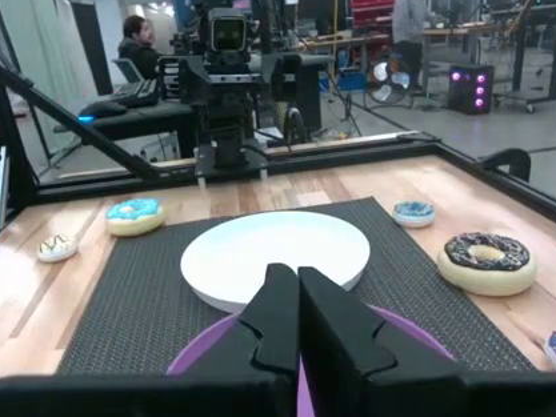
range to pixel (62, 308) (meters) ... 0.427
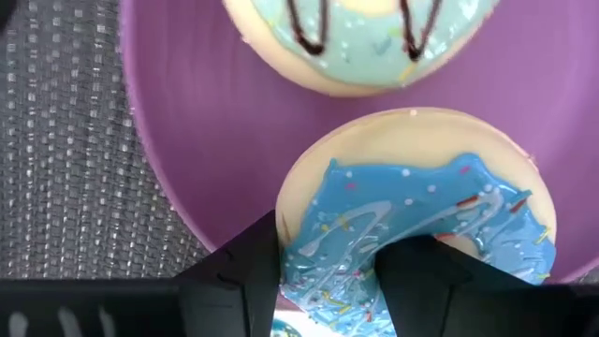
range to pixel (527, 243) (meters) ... 0.083
